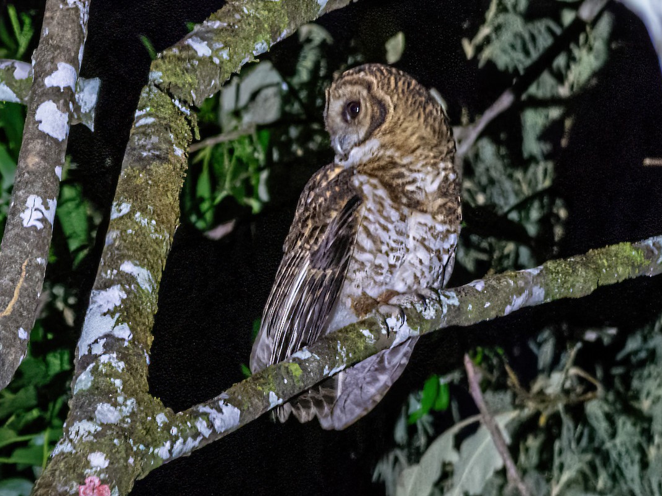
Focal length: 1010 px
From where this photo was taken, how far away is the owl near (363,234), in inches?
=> 37.2 inches
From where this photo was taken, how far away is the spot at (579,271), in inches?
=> 39.8 inches
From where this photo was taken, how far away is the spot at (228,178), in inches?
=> 35.0 inches
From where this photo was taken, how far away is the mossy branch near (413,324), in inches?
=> 35.9 inches
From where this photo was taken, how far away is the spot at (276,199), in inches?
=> 35.8 inches
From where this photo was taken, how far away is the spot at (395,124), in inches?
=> 38.8 inches
